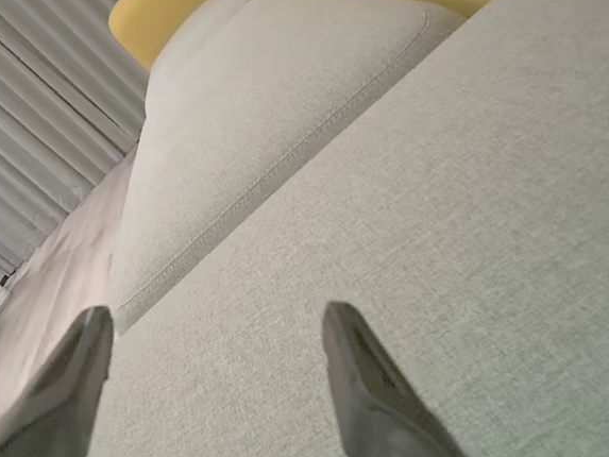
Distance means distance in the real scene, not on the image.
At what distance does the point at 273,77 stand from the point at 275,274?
0.460 metres

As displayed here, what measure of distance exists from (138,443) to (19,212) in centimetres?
393.4

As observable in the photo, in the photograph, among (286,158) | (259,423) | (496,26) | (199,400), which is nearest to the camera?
(259,423)

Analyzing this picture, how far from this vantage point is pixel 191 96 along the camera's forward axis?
1.046 m

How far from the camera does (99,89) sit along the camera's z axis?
3.482m

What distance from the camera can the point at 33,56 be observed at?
10.853 ft

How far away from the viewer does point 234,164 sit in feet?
2.085

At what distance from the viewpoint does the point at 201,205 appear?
630mm

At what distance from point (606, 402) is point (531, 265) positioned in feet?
0.200

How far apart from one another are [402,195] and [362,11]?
49.4 centimetres

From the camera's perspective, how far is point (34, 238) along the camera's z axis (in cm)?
374.6

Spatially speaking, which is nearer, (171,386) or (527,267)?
(527,267)

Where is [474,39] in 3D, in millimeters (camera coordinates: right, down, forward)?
(112, -126, 390)

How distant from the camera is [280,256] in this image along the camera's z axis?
0.337 m

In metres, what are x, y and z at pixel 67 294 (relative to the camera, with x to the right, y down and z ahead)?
(-1.073, 0.296, 2.229)

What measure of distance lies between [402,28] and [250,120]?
199 millimetres

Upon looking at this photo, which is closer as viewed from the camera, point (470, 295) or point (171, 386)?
point (470, 295)

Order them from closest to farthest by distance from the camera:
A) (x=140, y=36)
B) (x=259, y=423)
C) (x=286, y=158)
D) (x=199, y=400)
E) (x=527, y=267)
(x=527, y=267), (x=259, y=423), (x=199, y=400), (x=286, y=158), (x=140, y=36)

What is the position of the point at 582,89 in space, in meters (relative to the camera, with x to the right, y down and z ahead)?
(0.124, -0.062, 0.267)

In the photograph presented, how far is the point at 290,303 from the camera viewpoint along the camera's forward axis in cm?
28.8

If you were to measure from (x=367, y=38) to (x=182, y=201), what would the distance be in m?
0.287

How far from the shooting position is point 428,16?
2.001ft

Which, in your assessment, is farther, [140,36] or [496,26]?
[140,36]
